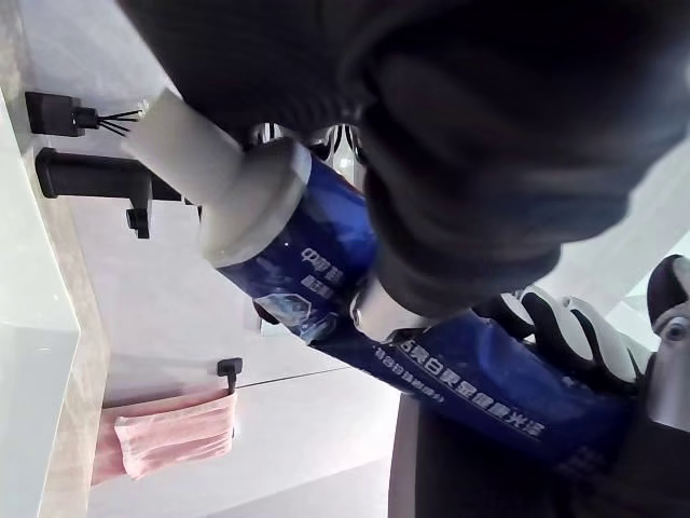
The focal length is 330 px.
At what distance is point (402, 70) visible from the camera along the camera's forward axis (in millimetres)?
49

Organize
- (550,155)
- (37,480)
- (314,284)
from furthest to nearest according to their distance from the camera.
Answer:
1. (37,480)
2. (314,284)
3. (550,155)

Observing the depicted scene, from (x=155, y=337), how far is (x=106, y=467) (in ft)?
1.423

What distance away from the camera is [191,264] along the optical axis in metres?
0.590

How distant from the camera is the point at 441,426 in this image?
0.122 metres

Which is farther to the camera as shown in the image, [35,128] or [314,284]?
[35,128]

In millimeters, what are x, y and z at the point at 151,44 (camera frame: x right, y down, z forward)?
(-41, -45, 64)

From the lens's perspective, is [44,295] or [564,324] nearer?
[564,324]

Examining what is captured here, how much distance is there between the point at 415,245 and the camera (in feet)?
0.215

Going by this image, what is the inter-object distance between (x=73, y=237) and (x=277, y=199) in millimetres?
521

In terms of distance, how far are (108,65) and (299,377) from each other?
2.564 feet

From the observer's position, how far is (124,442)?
0.763 metres

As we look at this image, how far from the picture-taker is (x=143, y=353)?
2.225ft

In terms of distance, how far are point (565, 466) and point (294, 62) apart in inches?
5.90

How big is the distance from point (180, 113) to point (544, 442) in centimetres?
15.0

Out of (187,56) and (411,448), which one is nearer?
(187,56)

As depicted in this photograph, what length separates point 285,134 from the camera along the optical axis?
0.309ft

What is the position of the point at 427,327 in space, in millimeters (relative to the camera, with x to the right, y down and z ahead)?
(23, 17, 101)

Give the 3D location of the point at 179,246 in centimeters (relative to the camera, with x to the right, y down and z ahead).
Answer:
(-30.1, -4.3, 55.7)

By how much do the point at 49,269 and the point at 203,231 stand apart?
0.426m

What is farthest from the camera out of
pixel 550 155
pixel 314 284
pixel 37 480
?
pixel 37 480

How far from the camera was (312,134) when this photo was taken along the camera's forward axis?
0.298 feet

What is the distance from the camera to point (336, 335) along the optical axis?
0.344ft
